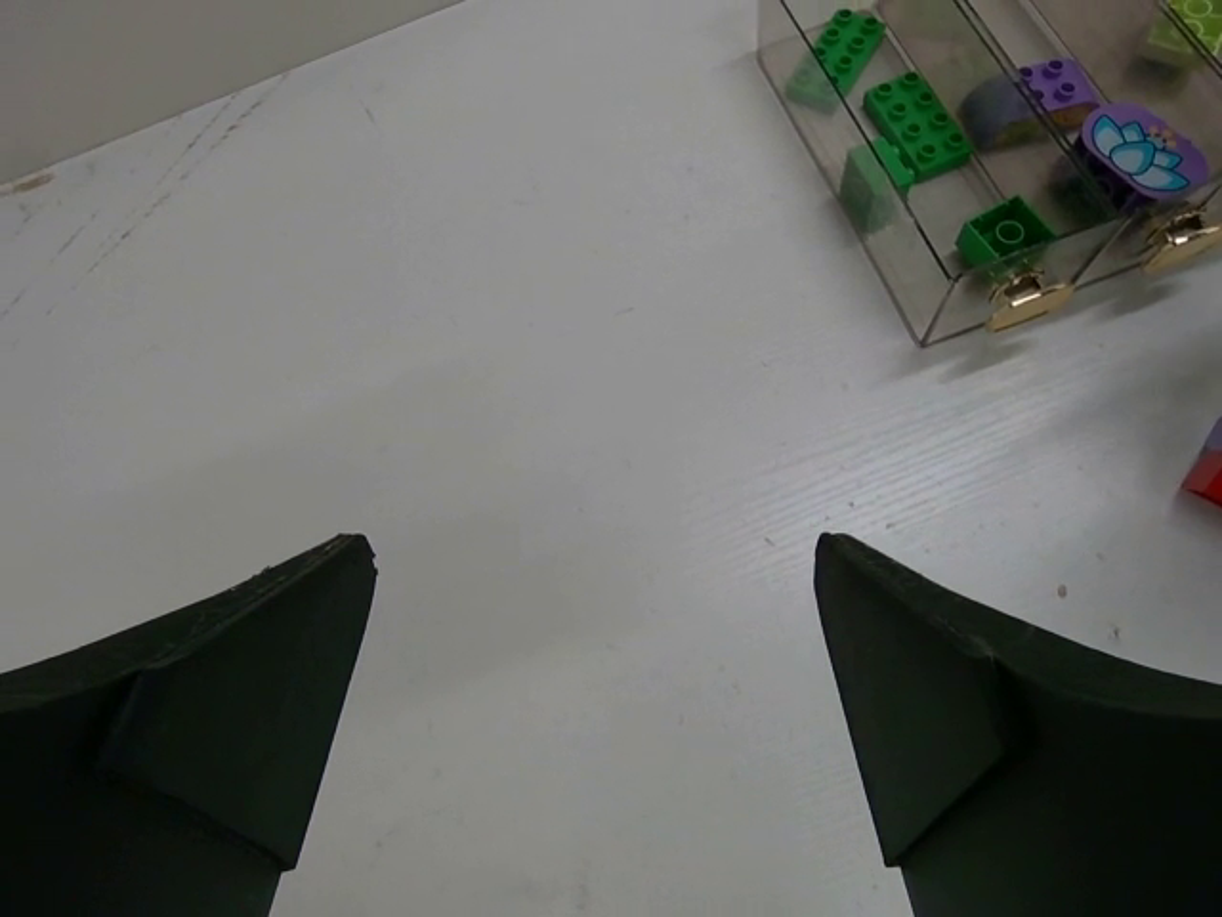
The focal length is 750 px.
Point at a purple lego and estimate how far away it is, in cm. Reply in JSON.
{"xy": [1142, 163], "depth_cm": 35.8}
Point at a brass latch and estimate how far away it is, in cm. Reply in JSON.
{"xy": [1024, 297], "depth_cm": 33.4}
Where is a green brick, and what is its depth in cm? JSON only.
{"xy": [850, 39], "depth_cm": 42.7}
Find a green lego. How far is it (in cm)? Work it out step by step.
Location: (905, 109)
Opposite edges: (894, 144), (943, 107)
Size in the image = √((943 - 894)² + (144 - 107)²) = 61 px
True size ≈ 3.3 cm
Depth = focal length × true size / size in the image = 750 × 3.3 / 61 = 40.6 cm
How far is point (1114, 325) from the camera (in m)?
0.369
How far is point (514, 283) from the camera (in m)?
0.421
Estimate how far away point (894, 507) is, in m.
0.354
